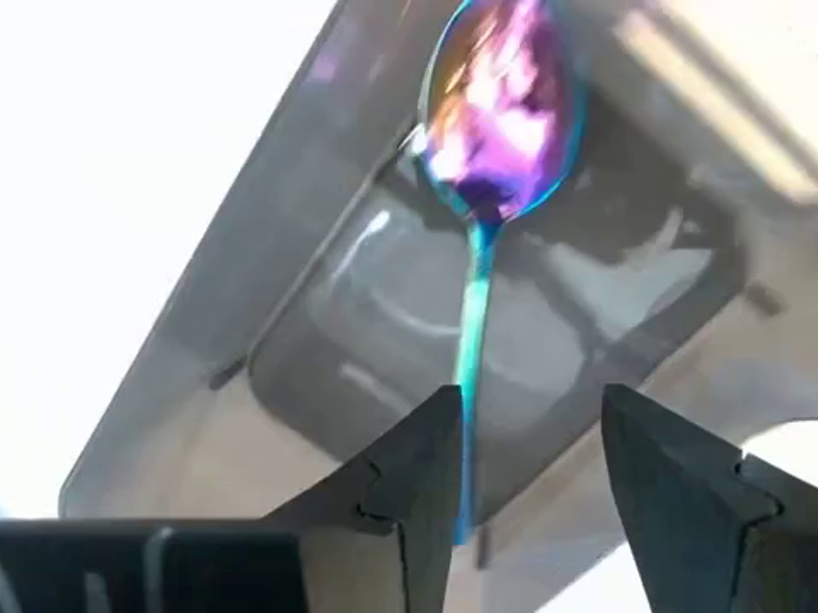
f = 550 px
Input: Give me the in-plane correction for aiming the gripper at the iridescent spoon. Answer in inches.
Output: left 0.3 inches; up 1.8 inches
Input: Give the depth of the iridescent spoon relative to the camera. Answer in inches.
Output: 5.4 inches
